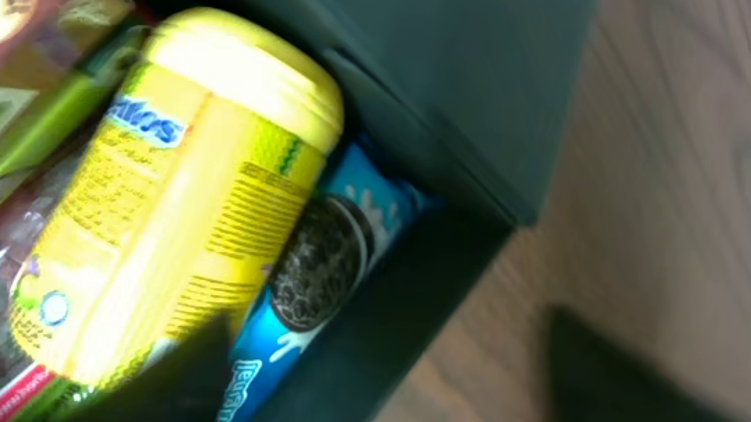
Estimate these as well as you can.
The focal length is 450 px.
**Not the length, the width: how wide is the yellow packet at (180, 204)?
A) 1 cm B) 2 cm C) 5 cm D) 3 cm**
C

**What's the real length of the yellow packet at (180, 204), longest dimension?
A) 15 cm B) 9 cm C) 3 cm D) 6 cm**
B

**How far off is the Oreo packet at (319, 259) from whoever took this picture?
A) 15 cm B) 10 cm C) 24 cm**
A

